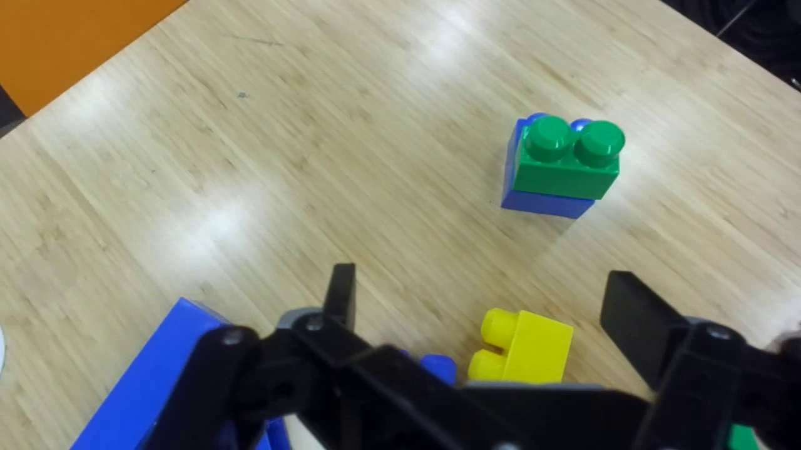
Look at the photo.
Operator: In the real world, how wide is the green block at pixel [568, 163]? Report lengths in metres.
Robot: around 0.064 m
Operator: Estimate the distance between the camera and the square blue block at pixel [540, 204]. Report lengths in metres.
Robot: around 0.353 m
